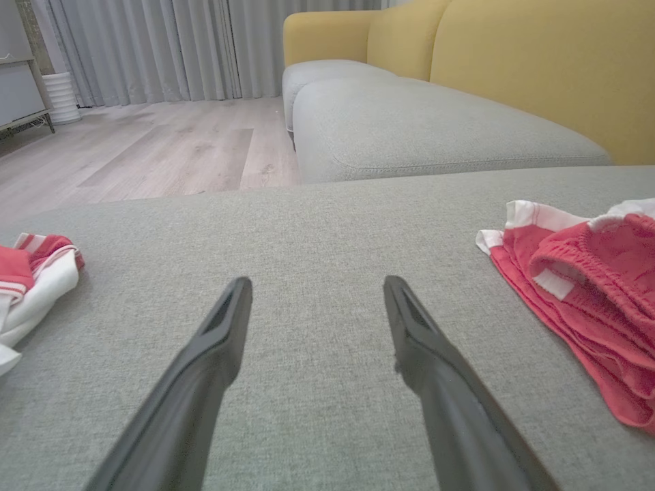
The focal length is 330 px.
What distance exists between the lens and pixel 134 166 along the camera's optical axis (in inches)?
64.26

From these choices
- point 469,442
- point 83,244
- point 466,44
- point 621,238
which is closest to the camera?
point 469,442

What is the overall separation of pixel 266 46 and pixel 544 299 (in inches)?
143.87

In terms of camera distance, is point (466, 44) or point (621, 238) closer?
point (621, 238)

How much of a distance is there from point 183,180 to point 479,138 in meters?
1.240

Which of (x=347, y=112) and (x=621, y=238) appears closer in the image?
(x=621, y=238)

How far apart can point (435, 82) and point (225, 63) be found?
2.510 metres

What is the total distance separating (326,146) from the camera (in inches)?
27.06

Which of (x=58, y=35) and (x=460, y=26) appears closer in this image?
(x=460, y=26)

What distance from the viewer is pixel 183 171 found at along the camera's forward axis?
61.05 inches

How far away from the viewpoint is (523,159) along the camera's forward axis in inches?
23.42

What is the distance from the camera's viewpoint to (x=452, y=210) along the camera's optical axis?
30.3 cm

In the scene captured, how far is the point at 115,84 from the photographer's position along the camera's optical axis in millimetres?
3183

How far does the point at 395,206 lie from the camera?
0.317 metres

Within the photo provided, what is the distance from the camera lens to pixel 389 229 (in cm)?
27.7

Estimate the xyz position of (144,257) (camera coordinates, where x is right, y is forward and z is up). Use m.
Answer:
(-0.144, 0.256, -0.009)

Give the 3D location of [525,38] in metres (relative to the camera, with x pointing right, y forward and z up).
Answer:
(0.537, 0.924, 0.564)

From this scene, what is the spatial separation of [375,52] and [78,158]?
1.946 metres

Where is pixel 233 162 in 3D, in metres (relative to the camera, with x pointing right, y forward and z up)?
(-0.461, 1.645, 0.407)

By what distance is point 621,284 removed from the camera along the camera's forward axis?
0.526ft

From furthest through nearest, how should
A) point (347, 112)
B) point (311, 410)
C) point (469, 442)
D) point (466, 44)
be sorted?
point (466, 44) → point (347, 112) → point (311, 410) → point (469, 442)

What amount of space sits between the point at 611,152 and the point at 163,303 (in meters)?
0.869

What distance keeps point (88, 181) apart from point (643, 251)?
1.813 meters
